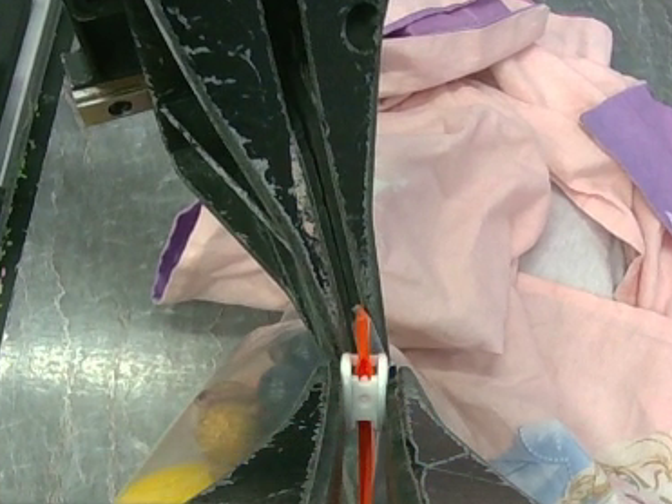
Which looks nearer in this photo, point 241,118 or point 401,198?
point 241,118

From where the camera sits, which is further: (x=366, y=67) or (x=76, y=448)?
(x=76, y=448)

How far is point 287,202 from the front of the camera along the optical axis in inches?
5.63

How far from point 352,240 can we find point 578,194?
1.091 ft

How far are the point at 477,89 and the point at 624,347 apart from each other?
7.28 inches

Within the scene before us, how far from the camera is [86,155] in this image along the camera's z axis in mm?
451

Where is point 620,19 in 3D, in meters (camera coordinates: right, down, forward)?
(0.217, -0.178, 0.538)

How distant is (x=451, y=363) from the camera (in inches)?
15.17

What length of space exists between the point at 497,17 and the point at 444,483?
42.7 centimetres

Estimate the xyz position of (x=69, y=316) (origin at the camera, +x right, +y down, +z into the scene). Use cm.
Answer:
(-15.2, 3.7, 41.0)

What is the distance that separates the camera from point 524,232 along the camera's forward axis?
1.401 ft

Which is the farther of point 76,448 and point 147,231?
point 147,231

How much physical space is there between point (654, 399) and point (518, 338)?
85 mm

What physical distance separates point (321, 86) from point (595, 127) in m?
0.349

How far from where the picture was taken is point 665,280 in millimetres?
423

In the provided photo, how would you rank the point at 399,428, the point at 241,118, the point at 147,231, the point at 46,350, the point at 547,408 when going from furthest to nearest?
the point at 147,231 → the point at 46,350 → the point at 547,408 → the point at 241,118 → the point at 399,428

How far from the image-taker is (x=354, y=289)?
0.503ft

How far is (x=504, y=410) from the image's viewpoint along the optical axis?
0.373 metres

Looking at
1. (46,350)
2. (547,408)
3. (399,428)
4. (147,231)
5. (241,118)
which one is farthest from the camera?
(147,231)

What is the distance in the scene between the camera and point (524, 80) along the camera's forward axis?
474 mm

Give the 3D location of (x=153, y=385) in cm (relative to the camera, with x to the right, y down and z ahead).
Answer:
(-10.2, 7.5, 39.9)

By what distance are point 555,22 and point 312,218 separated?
429 millimetres

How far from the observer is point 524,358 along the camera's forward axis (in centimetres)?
39.0
